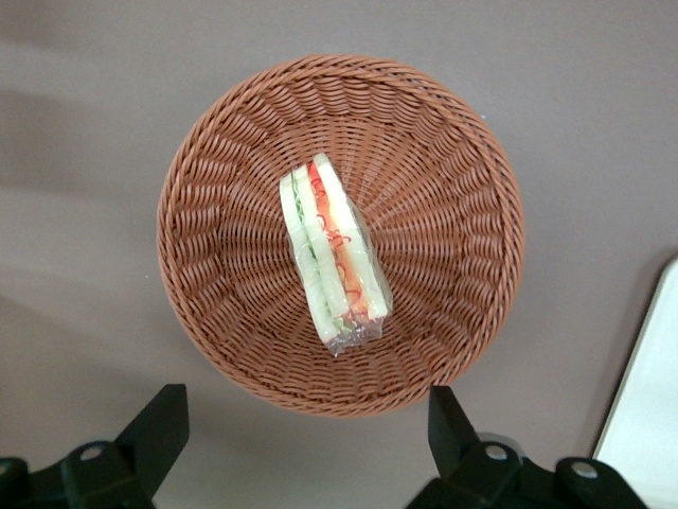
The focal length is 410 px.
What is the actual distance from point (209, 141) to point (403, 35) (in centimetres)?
18.3

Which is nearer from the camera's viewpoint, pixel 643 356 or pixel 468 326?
pixel 468 326

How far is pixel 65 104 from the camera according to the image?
0.365 meters

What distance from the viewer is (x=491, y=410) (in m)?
0.412

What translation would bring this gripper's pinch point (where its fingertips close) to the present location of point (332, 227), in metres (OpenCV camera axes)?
(0.005, -0.075, 0.128)

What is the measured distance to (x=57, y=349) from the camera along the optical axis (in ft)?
1.370

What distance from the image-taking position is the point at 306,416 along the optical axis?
42.2 cm

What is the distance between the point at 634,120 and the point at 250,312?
0.378m

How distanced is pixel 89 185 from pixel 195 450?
0.289 m

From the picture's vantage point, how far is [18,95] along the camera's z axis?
365mm

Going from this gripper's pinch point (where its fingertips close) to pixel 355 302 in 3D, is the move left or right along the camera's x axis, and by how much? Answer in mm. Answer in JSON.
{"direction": "right", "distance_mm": 21}

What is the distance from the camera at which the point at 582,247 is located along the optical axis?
373mm

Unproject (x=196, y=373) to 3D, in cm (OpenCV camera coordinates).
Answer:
(-14.8, 11.6, 41.7)

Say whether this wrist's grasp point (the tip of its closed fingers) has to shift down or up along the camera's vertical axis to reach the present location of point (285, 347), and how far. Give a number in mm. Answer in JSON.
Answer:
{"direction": "down", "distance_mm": 31}

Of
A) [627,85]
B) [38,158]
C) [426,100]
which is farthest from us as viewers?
[38,158]

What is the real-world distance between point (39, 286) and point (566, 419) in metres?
0.541

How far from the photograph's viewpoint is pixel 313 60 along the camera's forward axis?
0.969ft

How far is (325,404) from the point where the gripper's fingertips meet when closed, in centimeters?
20.8

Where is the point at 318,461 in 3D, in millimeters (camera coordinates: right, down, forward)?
(-25, 213, 433)

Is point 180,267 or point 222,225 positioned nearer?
point 180,267

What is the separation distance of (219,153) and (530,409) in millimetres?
380

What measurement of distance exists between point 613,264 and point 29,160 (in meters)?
0.547

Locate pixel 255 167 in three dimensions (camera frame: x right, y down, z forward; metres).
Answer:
(-0.075, -0.081, 0.357)

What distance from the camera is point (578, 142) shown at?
35.4 cm

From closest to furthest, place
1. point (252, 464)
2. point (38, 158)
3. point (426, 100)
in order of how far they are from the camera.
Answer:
point (426, 100)
point (38, 158)
point (252, 464)

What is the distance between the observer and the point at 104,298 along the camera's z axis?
40.4cm

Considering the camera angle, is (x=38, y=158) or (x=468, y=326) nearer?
(x=468, y=326)
